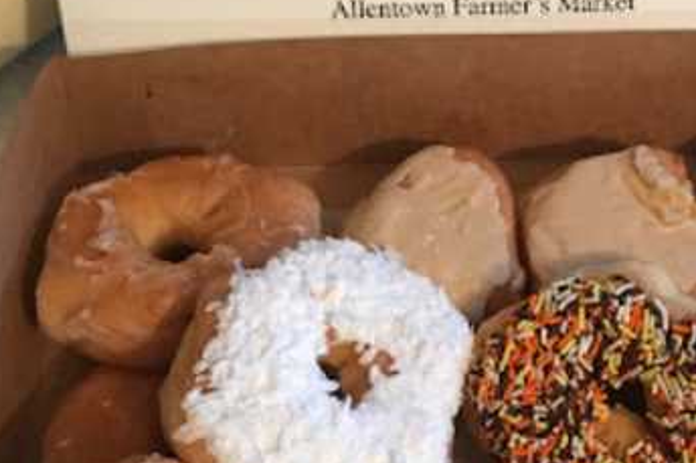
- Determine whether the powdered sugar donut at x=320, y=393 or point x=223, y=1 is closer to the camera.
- The powdered sugar donut at x=320, y=393
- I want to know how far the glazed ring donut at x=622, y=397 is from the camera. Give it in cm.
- Approx. 66 cm
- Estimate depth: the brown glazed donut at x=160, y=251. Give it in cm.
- Approx. 72 cm
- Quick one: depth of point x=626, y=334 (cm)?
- Approx. 64 cm
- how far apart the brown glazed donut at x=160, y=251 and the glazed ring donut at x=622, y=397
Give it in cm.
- Approx. 17 cm
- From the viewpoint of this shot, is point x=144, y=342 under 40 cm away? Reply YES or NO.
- NO
